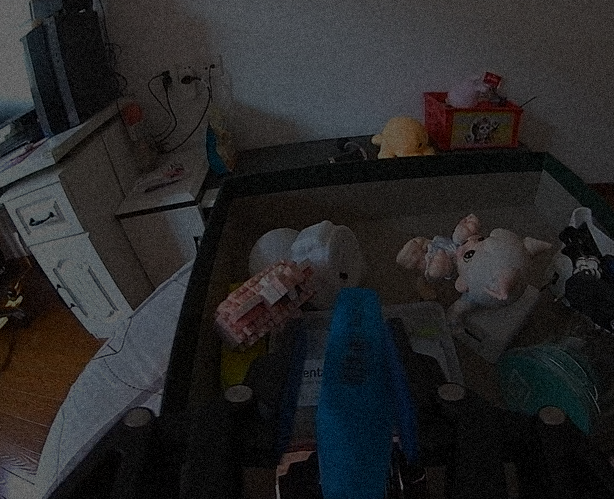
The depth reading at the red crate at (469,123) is 102.3 cm.
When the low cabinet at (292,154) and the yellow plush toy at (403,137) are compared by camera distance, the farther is the low cabinet.
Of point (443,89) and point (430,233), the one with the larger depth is point (443,89).
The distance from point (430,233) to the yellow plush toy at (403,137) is 81.9 cm.
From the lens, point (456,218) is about 26.9 cm away.
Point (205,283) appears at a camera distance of 18.6 cm.
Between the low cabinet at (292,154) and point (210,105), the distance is 35.9 cm.
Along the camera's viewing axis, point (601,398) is 9.2 cm out.
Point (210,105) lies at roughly 112.0 cm from the camera.
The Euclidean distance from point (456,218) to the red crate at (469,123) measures 96.0 cm.
